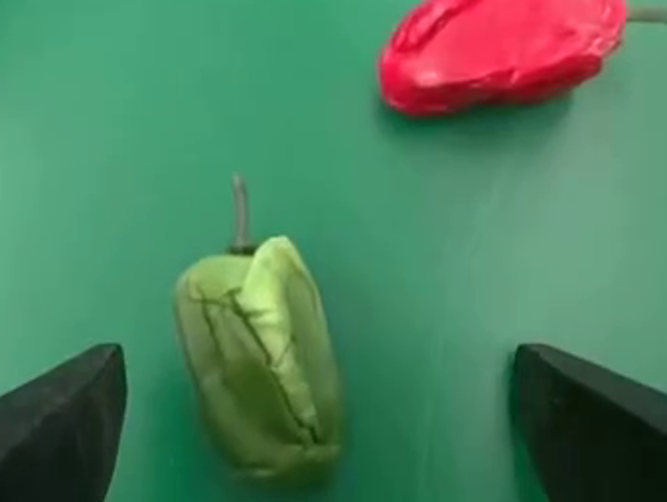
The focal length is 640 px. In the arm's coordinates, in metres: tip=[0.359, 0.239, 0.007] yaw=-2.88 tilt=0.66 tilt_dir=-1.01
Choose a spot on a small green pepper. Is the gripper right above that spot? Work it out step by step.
Small green pepper: at (261, 358)
Spot straight below the gripper: (325, 374)
Gap right in the picture ≈ -0.008 m
Gap up in the picture ≈ 0.001 m
Picture right, in the arm's axes = (cos(yaw), sin(yaw)) = (cos(-2.88), sin(-2.88)) = (-0.966, -0.259)
Picture up, in the arm's axes = (-sin(yaw), cos(yaw)) = (0.259, -0.966)
Move = gap right · picture right + gap up · picture up = -0.008 · (-0.966, -0.259) + 0.001 · (0.259, -0.966) = (0.008, 0.001) m
Goal = tip + move = (0.359, 0.239) + (0.008, 0.001) = (0.367, 0.240) m
Distance to move = √(0.008² + 0.001²) = 0.008 m
Lined up (within 0.02 m)? 0.008 < 0.02, so yes
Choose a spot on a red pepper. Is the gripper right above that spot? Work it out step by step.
Red pepper: at (506, 30)
Spot straight below the gripper: (325, 374)
Gap right in the picture ≈ 0.033 m
Gap up in the picture ≈ 0.055 m
Picture right, in the arm's axes = (cos(yaw), sin(yaw)) = (cos(-2.88), sin(-2.88)) = (-0.966, -0.259)
Picture up, in the arm's axes = (-sin(yaw), cos(yaw)) = (0.259, -0.966)
Move = gap right · picture right + gap up · picture up = 0.033 · (-0.966, -0.259) + 0.055 · (0.259, -0.966) = (-0.018, -0.062) m
Goal = tip + move = (0.359, 0.239) + (-0.018, -0.062) = (0.341, 0.177) m
Distance to move = √((-0.018)² + (-0.062)²) = 0.065 m
Lined up (within 0.02 m)? 0.065 ≥ 0.02, so no
